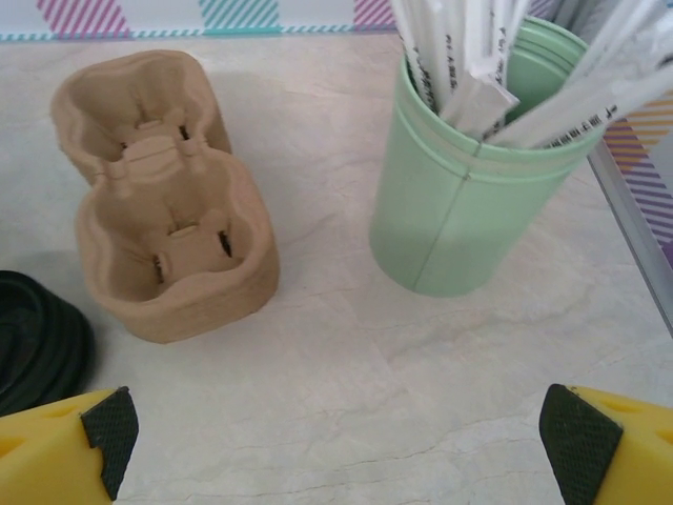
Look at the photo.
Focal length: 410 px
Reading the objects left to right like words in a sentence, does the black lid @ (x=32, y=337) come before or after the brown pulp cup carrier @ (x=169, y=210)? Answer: Before
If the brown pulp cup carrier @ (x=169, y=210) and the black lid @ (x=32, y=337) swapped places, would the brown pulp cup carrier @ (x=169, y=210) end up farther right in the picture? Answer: No
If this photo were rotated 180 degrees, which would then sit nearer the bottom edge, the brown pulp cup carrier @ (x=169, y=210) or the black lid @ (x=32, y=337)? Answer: The brown pulp cup carrier
